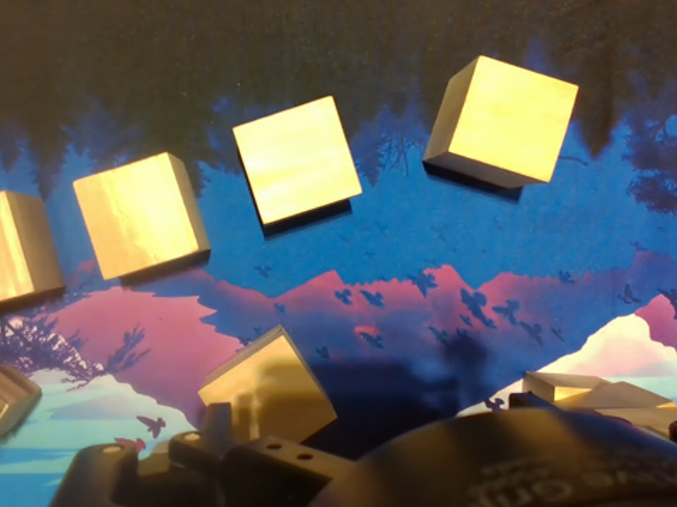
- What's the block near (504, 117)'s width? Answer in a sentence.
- To grasp the block near (504, 117), the gripper must open about 3.0 inches.
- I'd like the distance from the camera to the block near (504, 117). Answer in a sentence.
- The block near (504, 117) is at a depth of 14.3 inches.
